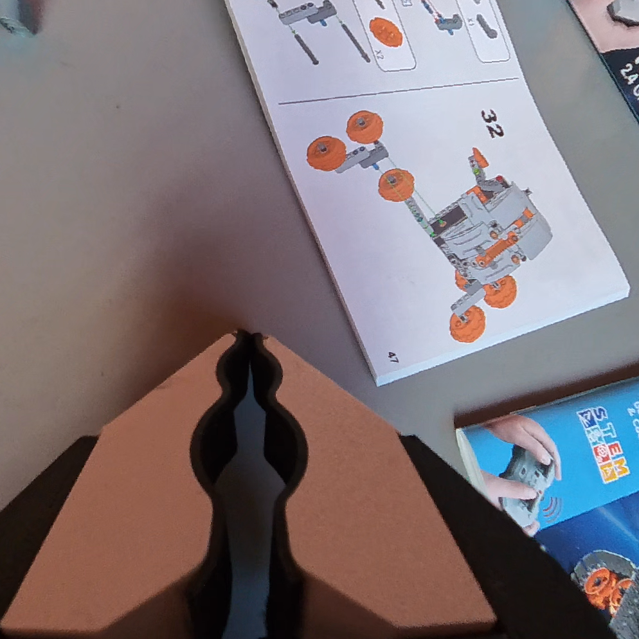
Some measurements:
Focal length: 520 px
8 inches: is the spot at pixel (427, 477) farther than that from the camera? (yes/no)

No.

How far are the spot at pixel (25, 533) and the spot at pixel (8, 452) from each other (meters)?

0.060 meters.

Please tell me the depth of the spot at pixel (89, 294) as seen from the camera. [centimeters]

14.1 centimeters.

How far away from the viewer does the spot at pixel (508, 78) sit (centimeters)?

24.4 centimeters.

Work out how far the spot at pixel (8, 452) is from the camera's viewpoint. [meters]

0.117 meters.

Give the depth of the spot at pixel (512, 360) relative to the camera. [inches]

7.5 inches.

